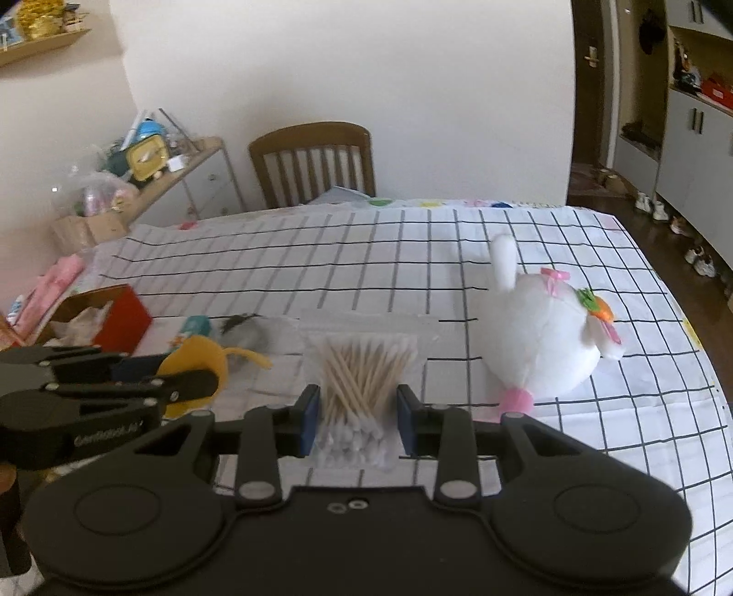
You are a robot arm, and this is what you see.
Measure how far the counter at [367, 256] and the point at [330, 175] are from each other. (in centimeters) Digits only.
79
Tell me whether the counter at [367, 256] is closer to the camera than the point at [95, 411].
No.
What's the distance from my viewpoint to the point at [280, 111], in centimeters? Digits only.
101
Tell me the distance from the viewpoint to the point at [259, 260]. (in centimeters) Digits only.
46
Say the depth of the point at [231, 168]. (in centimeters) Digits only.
116
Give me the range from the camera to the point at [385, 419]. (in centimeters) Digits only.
13
